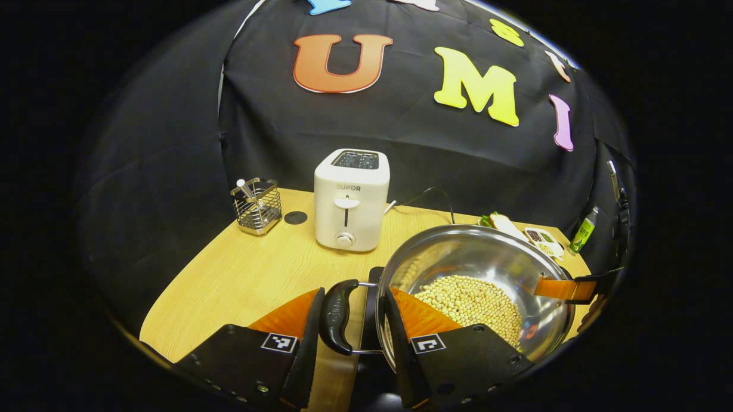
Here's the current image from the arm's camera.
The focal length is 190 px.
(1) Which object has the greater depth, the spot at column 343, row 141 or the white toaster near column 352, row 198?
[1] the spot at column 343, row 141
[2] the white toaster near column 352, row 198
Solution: [1] the spot at column 343, row 141
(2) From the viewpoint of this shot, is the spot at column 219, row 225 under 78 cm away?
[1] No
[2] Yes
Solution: [2] Yes
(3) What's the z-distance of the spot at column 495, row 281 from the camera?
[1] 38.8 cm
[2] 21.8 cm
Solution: [2] 21.8 cm
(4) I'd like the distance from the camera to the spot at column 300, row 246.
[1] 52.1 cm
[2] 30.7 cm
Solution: [2] 30.7 cm
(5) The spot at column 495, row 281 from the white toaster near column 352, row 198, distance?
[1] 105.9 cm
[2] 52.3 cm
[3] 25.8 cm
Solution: [3] 25.8 cm
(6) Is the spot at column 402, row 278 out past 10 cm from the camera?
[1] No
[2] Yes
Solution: [2] Yes
